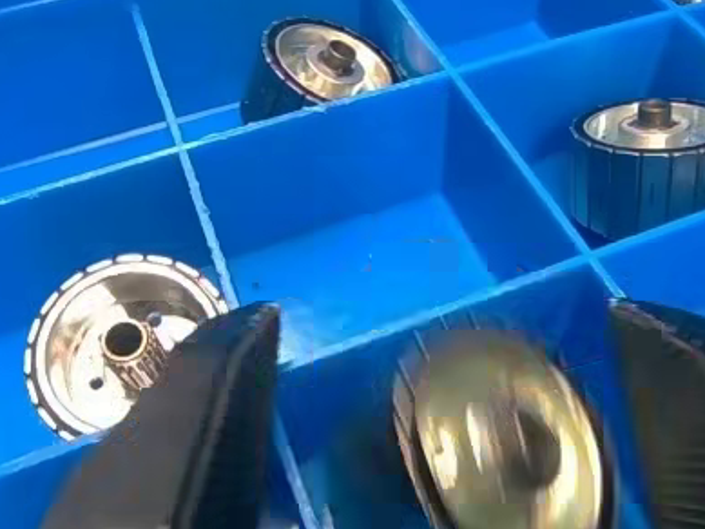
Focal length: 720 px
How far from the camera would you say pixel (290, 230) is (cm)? 16.9 centimetres
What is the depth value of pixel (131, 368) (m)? 0.126 metres
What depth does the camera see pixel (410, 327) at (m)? 0.113 metres
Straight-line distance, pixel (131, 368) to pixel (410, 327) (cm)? 5.0 centimetres
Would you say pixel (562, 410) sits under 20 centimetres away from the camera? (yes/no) yes
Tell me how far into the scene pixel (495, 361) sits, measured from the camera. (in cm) 10.3 centimetres
